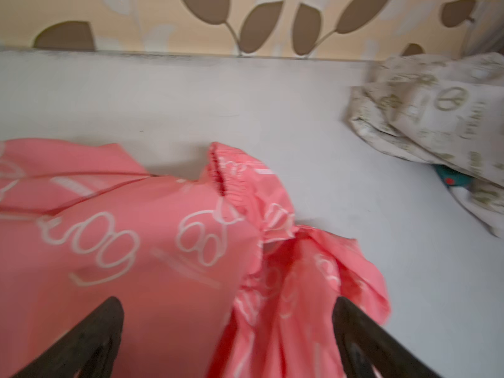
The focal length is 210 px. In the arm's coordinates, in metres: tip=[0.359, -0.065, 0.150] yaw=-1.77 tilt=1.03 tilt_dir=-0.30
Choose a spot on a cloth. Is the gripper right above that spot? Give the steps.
Cloth: pixel (91, 245)
Where the gripper would land: (210, 316)
Error right in the picture: about -0.088 m
Error up in the picture: about 0.041 m
Picture right, in the arm's axes = (cos(yaw), sin(yaw)) = (cos(-1.77), sin(-1.77)) = (-0.198, -0.980)
Picture up, in the arm's axes = (-sin(yaw), cos(yaw)) = (0.980, -0.198)
Move = error right * picture right + error up * picture up = -0.088 * (-0.198, -0.980) + 0.041 * (0.980, -0.198) = (0.058, 0.078) m
New position = tip + move = (0.359, -0.065) + (0.058, 0.078) = (0.417, 0.013) m
Distance to move = sqrt(0.058^2 + 0.078^2) = 0.097 m
Lined up (within 0.02 m)? 0.097 >= 0.02, so no
